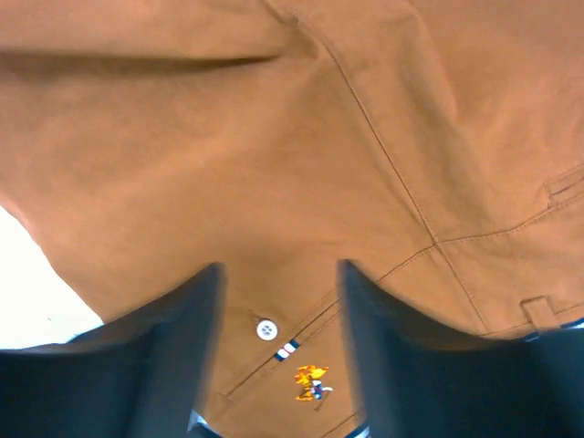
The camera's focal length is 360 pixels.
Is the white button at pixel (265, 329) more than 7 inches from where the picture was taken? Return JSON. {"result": true}
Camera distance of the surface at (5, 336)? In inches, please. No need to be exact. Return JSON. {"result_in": 12}
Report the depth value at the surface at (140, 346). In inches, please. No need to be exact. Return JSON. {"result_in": 3}
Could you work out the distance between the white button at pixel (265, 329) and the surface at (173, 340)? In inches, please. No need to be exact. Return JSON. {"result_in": 7}
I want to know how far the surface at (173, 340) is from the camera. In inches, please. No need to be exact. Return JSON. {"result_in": 3}
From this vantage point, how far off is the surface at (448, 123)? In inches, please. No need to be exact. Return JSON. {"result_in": 9}
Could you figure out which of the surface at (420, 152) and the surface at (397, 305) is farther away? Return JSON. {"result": "surface at (420, 152)"}
